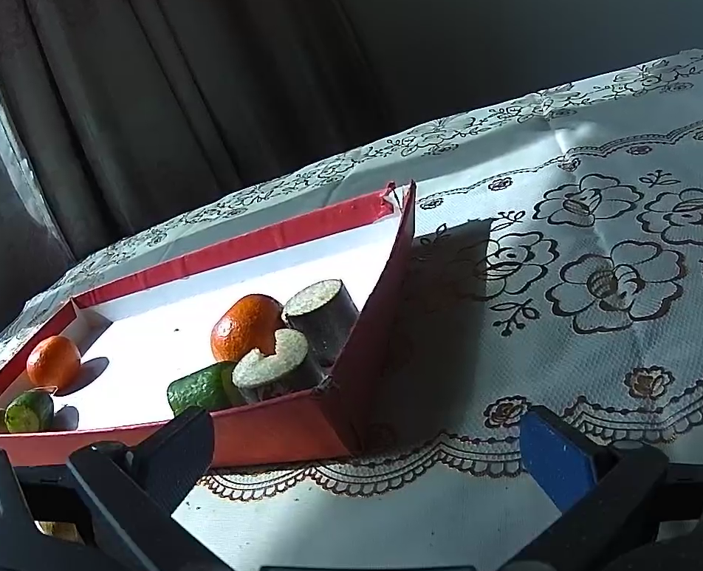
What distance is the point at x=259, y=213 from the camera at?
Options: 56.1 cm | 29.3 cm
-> 56.1 cm
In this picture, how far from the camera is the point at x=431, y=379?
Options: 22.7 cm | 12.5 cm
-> 22.7 cm
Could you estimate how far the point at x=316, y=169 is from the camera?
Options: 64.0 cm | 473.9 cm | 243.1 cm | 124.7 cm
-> 64.0 cm
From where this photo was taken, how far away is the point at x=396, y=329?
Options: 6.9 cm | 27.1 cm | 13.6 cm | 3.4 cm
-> 27.1 cm
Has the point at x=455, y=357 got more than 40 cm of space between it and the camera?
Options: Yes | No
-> No
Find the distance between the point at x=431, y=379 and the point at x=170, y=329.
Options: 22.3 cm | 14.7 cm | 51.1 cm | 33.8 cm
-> 22.3 cm
